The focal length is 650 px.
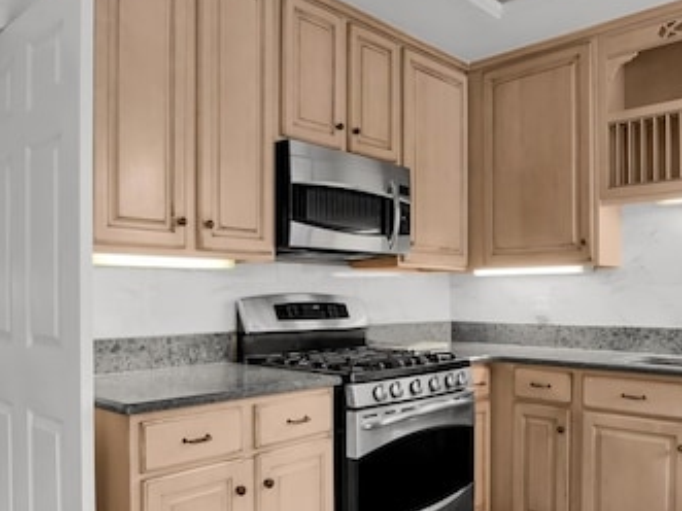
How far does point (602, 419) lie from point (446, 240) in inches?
45.7

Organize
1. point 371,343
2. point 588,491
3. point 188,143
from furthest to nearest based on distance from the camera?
1. point 371,343
2. point 588,491
3. point 188,143

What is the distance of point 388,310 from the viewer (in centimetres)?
356

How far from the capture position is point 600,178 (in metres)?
3.19

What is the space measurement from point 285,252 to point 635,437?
1.62m

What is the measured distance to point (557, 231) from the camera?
329 centimetres

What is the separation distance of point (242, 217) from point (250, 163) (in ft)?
0.68

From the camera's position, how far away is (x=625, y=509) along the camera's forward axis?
2699 mm

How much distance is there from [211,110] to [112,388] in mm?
1030

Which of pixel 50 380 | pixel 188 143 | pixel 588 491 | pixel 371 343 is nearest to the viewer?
pixel 50 380

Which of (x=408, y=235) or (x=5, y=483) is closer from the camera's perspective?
(x=5, y=483)

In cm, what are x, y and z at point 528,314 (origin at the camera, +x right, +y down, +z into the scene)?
(102, 33, 365)

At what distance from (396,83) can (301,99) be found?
2.22 feet

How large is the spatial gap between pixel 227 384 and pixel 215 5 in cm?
135

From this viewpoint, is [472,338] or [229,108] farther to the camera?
[472,338]

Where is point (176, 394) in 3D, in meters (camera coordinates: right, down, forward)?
(-0.49, 0.41, 1.86)

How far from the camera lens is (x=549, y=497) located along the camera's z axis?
2.92m

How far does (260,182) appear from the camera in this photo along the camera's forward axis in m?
2.49

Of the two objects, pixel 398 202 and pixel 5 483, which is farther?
pixel 398 202

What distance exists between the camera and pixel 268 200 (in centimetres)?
252

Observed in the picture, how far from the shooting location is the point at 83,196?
65.9 inches

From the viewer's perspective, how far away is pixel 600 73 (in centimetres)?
322

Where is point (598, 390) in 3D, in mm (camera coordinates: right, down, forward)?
(1079, 576, 2790)
